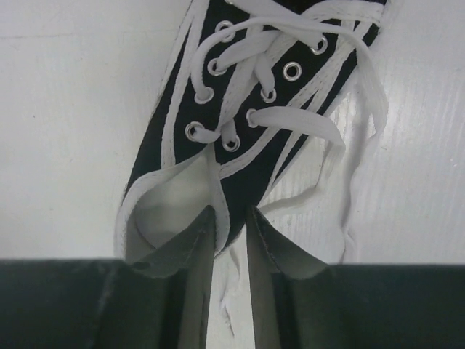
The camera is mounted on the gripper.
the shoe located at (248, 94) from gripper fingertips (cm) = 5.8
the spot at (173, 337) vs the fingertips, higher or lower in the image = lower
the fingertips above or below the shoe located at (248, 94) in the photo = below
